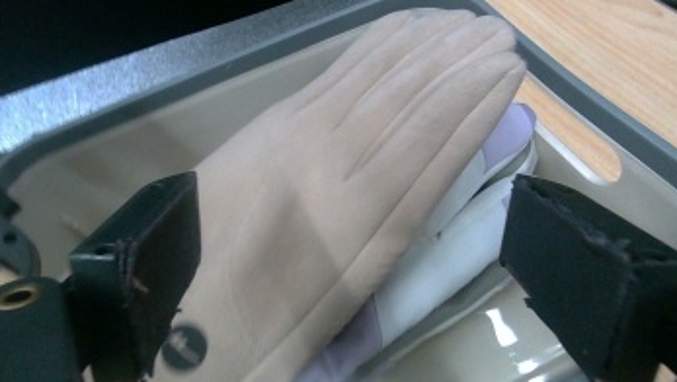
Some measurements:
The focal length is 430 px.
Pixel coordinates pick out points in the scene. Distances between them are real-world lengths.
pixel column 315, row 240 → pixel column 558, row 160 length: 0.131 meters
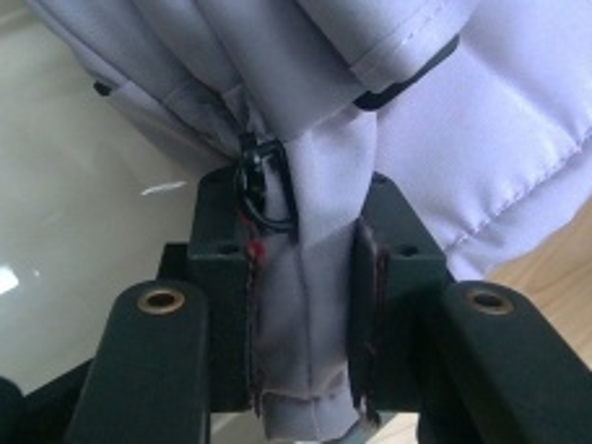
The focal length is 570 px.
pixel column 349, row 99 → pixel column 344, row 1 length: 0.014 meters
